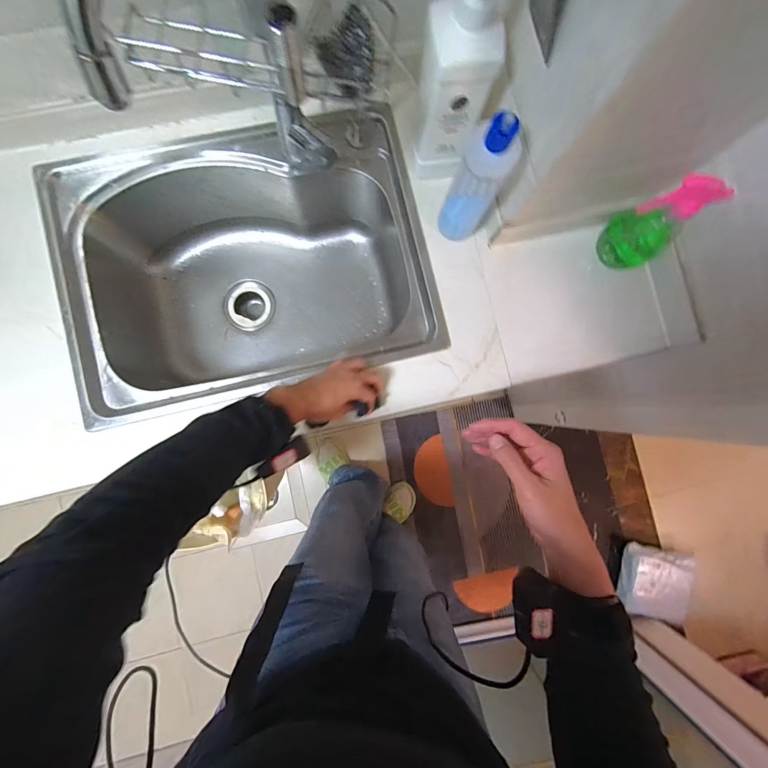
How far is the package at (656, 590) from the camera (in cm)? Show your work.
Edges: (618, 574), (692, 593)
Real size ≈ 26.1 cm
Size in the image = √((692 - 618)² + (593 - 574)²) = 76 px
Focal length ≈ 350 px
Distance from the camera = focal length · real size / size in the image = 350 · 26.1 / 76 = 120.2 cm
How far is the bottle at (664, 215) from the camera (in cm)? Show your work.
Edges: (597, 258), (732, 187)
Real size ≈ 22.2 cm
Size in the image = √((732 - 597)² + (258 - 187)²) = 153 px
Distance from the camera = focal length · real size / size in the image = 350 · 22.2 / 153 = 50.8 cm
